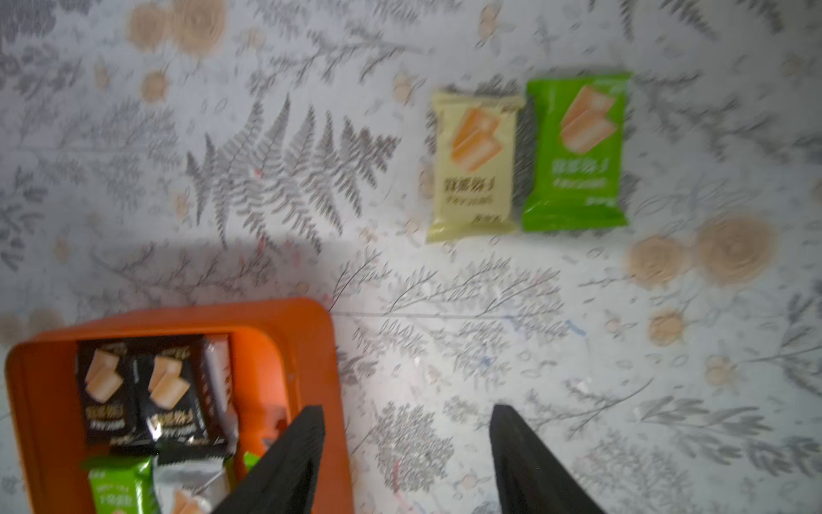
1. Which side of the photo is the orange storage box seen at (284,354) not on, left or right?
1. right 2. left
1. right
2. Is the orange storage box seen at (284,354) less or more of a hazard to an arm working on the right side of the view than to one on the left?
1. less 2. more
1. less
